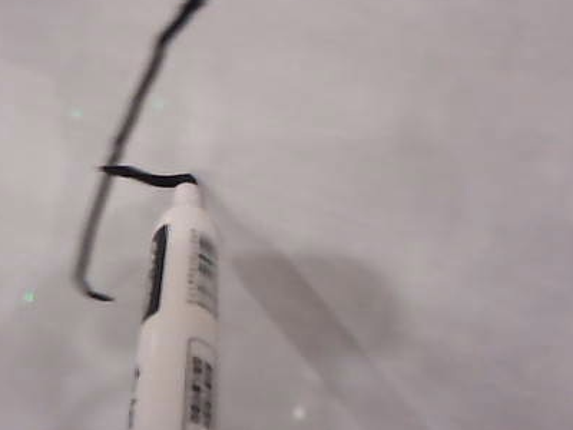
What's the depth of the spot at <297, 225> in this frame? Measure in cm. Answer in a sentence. Looking through the camera, the spot at <297, 225> is about 16.3 centimetres away.
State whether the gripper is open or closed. The gripper isn't visible in the photo, so its state can't be told.
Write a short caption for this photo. Marker drawing black lines
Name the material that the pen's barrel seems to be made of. Plastic
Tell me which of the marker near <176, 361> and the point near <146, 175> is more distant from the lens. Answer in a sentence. Out of the marker near <176, 361> and the point near <146, 175>, the one further from the camera is the point near <146, 175>.
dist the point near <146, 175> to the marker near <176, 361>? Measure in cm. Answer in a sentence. The point near <146, 175> and the marker near <176, 361> are 6.9 centimetres apart.
